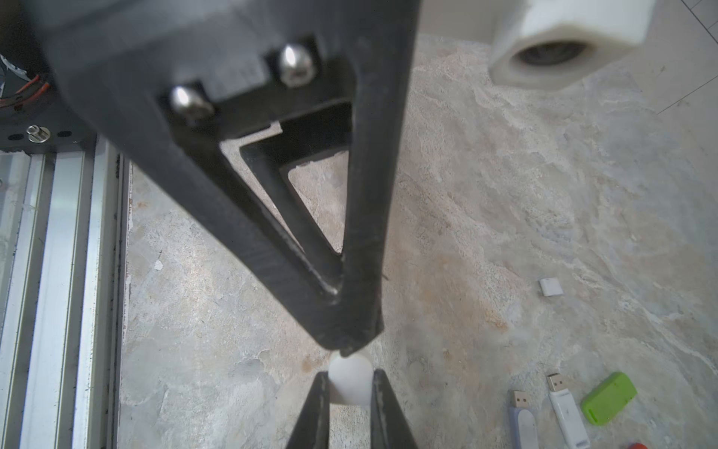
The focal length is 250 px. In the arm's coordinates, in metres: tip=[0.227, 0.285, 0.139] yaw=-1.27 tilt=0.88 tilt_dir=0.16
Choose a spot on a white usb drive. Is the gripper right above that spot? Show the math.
White usb drive: pixel (347, 388)
Where the gripper would land: (350, 381)
Error right in the picture ≈ -0.003 m
Error up in the picture ≈ -0.001 m
Picture right, in the arm's axes = (cos(yaw), sin(yaw)) = (cos(-1.27), sin(-1.27)) = (0.296, -0.955)
Picture up, in the arm's axes = (-sin(yaw), cos(yaw)) = (0.955, 0.296)
Move = error right × picture right + error up × picture up = -0.003 × (0.296, -0.955) + (-0.001) × (0.955, 0.296) = (-0.002, 0.003) m
Target = tip + move = (0.227, 0.285) + (-0.002, 0.003) = (0.225, 0.288) m
Distance to move = √((-0.002)² + 0.003²) = 0.004 m
Lined up (within 0.02 m)? 0.004 < 0.02, so yes
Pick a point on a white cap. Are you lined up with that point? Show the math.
White cap: pixel (551, 286)
Where the gripper would land: (350, 381)
Error right in the picture ≈ 0.229 m
Error up in the picture ≈ 0.070 m
Picture right, in the arm's axes = (cos(yaw), sin(yaw)) = (cos(-1.27), sin(-1.27)) = (0.296, -0.955)
Picture up, in the arm's axes = (-sin(yaw), cos(yaw)) = (0.955, 0.296)
Move = error right × picture right + error up × picture up = 0.229 × (0.296, -0.955) + 0.070 × (0.955, 0.296) = (0.135, -0.198) m
Target = tip + move = (0.227, 0.285) + (0.135, -0.198) = (0.362, 0.087) m
Distance to move = √(0.135² + (-0.198)²) = 0.240 m
Lined up (within 0.02 m)? 0.240 ≥ 0.02, so no
